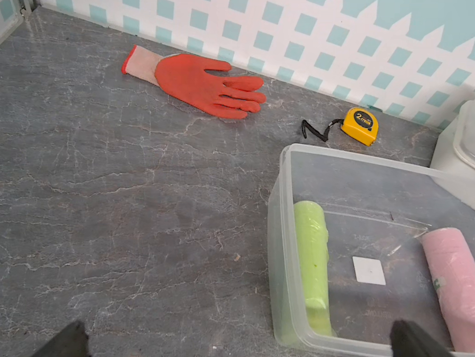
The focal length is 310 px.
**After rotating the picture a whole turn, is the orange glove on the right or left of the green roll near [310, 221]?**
left

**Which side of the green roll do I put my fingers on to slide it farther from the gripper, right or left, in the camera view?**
left

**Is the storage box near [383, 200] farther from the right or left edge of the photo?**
left

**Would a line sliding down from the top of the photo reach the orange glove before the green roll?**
yes

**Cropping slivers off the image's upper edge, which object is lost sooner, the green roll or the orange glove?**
the orange glove

